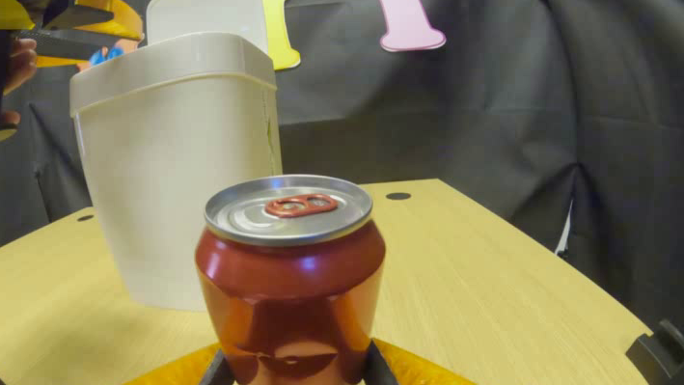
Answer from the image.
Input: I wonder if the can at [290, 291] is further away from the camera than the counter at [482, 277].
Output: no
Input: Give me the depth of the spot at [453, 46]. (in inches) Round it.
Output: about 26 in
Input: Give me the range from the camera to the spot at [488, 298]. (in inches) Round it.
Output: about 11 in
Input: What is the distance between the camera and the spot at [82, 333] (inches)? Round it.
Output: about 8 in
Input: What's the camera depth reading for the spot at [464, 56] (inches)? Round it.
Output: about 26 in
Input: What's the range from the camera to the spot at [416, 72] (inches)? Round it.
Output: about 27 in
Input: From where this photo was taken, how far away is the spot at [337, 101] (inches)? Round it.
Output: about 29 in
Input: What is the true 3D distance from the counter at [482, 277] to the spot at [453, 46] (inches)? Round it.
Output: about 25 in
